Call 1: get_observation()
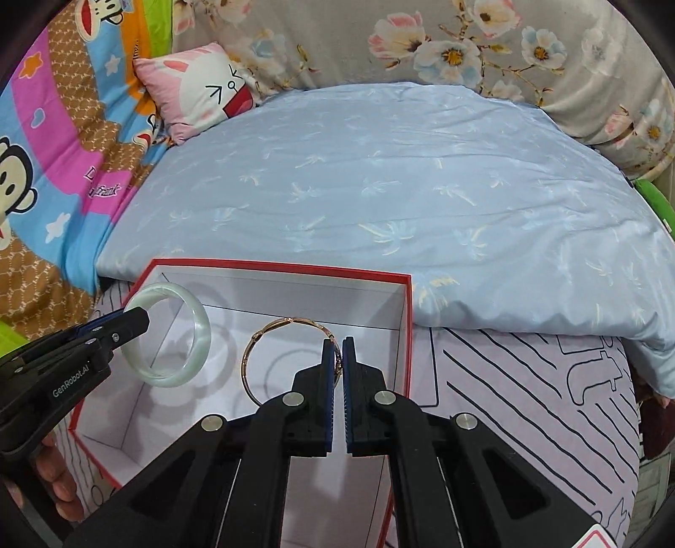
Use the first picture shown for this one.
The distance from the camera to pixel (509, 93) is 551 mm.
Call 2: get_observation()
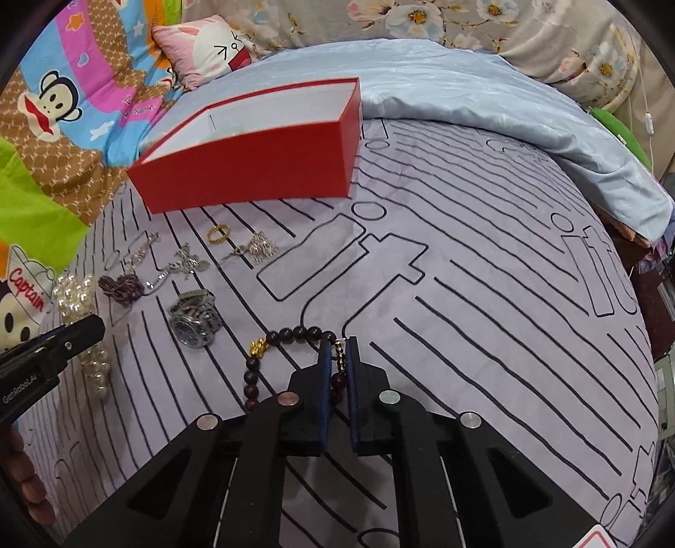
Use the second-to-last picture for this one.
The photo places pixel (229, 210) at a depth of 284 mm.
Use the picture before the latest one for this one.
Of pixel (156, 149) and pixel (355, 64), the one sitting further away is pixel (355, 64).
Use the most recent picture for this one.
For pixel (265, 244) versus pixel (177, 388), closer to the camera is pixel (177, 388).
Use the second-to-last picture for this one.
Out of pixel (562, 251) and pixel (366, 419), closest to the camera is pixel (366, 419).
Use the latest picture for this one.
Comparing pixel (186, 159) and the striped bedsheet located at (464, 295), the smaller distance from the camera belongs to the striped bedsheet located at (464, 295).
